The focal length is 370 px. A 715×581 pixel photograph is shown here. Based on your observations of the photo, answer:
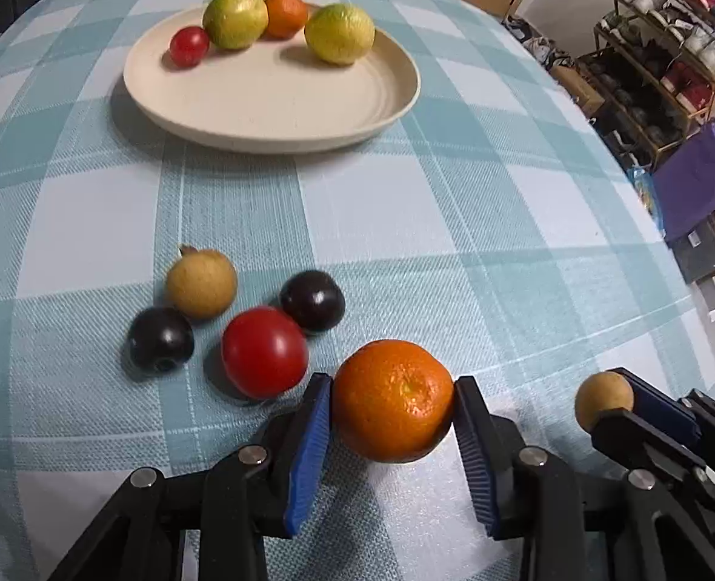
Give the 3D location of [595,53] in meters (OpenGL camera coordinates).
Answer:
(1.157, 1.204, -1.299)

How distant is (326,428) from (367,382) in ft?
0.061

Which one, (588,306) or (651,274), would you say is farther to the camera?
(651,274)

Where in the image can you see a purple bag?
(706, 175)

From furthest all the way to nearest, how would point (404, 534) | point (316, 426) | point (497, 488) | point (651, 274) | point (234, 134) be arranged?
point (651, 274)
point (234, 134)
point (404, 534)
point (316, 426)
point (497, 488)

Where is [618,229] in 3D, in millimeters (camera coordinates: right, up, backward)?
(222, 52, -260)

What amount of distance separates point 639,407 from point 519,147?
222 millimetres

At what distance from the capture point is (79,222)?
145 mm

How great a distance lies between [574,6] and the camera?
4.816 ft

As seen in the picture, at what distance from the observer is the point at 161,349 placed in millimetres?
115

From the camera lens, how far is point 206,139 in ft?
0.521

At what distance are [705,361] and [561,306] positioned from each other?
0.205 metres

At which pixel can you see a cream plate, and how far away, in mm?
(282, 96), 214 mm

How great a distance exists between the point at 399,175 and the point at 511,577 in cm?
22.1

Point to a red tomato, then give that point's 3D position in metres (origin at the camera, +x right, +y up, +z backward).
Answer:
[262, 351], at (-0.031, -0.020, -0.118)

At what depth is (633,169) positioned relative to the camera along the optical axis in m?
0.729

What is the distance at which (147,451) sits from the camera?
0.114m

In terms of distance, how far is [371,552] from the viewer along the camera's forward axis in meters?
0.117

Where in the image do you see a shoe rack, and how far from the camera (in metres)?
(675, 65), 0.870 metres

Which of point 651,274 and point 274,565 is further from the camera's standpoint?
point 651,274

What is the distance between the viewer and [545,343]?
0.183 meters

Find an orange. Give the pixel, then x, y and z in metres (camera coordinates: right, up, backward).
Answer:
(392, 399), at (0.010, -0.031, -0.104)
